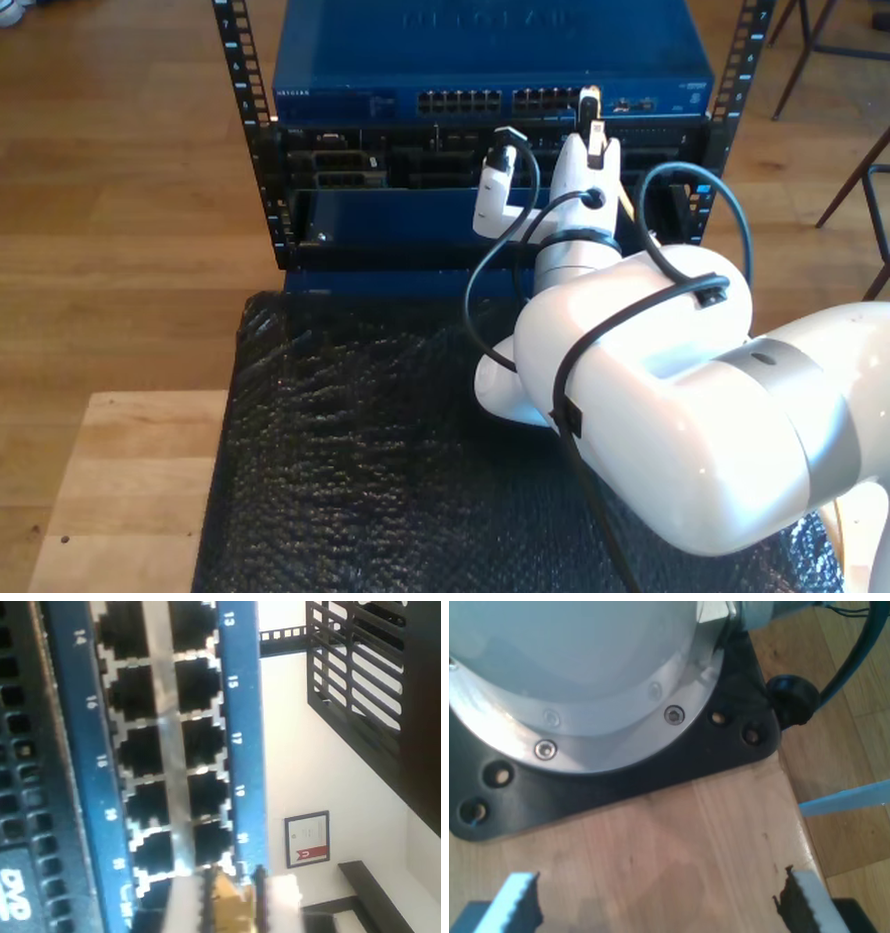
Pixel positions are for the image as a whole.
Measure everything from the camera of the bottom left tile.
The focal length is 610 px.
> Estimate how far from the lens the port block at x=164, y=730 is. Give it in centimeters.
The depth is 14.0cm.
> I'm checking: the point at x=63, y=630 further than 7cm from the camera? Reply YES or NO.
YES
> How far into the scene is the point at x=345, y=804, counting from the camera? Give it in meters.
4.015m.
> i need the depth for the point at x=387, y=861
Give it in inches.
Roughly 172.6in.
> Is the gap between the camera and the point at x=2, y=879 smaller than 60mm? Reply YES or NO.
NO
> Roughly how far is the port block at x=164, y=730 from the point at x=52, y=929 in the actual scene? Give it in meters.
About 0.052m.
